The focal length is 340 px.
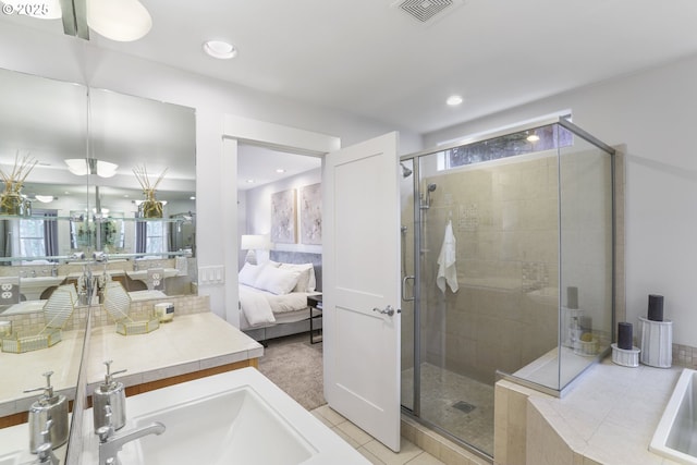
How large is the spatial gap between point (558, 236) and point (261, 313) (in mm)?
3164

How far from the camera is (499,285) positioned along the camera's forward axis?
2.86 metres

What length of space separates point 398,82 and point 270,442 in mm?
2230

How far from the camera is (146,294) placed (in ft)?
6.68

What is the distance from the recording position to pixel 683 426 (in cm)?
167

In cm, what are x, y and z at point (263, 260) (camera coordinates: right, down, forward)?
(-161, 53, 646)

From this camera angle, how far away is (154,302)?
2.07m

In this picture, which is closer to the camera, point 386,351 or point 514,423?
point 514,423

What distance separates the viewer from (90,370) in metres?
1.33

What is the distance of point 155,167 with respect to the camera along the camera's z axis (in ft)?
6.74

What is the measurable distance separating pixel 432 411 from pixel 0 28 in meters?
2.99

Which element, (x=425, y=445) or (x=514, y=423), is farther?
(x=425, y=445)

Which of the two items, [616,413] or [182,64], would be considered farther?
[182,64]

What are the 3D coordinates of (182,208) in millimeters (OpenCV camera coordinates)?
(-1041, -150, 2143)

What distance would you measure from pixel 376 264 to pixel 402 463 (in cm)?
124

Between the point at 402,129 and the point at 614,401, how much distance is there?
103 inches

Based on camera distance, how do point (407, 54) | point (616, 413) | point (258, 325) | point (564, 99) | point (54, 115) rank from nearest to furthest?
point (54, 115) < point (616, 413) < point (407, 54) < point (564, 99) < point (258, 325)

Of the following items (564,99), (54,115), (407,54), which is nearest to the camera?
(54,115)

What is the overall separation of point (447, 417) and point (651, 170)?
83.9 inches

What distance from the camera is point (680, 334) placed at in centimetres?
208

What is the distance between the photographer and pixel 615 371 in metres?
2.00

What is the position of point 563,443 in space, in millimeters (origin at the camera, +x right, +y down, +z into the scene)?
(860, 845, 1367)

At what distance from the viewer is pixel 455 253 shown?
115 inches
